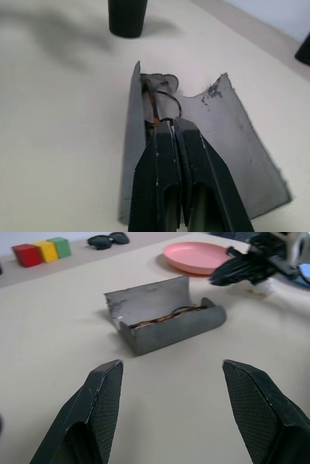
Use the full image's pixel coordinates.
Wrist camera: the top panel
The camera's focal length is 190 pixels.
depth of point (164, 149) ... 68 mm
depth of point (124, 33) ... 332 mm
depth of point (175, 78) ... 223 mm
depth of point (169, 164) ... 63 mm
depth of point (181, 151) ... 70 mm
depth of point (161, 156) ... 66 mm
